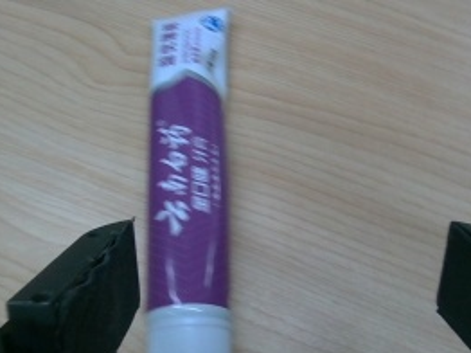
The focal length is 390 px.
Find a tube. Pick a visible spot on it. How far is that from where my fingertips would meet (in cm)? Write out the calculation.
Where the fingertips would meet: at (285, 238), depth ~ 11.2 cm
Tube: at (191, 197), depth ~ 14.8 cm
Ahead = object depth - fingertip depth = 14.8 - 11.2 = 3.6 cm
Right of the fingertips ~ -3.3 cm
Down from the fingertips ~ -1.4 cm
Straight-line distance = sqrt(ahead**2 + right**2 + down**2) = sqrt(3.6**2 + (-3.3)**2 + (-1.4)**2) = 5.1 cm
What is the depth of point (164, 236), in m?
0.139
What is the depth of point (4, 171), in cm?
18.0
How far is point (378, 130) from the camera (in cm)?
19.4
